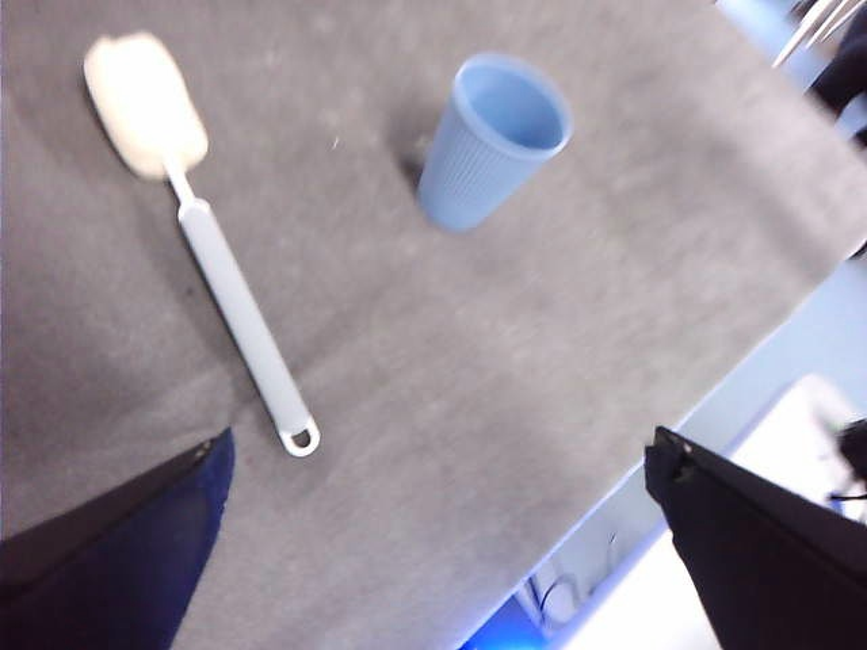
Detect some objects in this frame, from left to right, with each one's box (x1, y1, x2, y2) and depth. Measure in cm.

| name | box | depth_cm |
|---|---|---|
| white sponge brush | [84, 32, 209, 180] | 36.2 |
| blue plastic cup | [417, 53, 572, 232] | 42.1 |

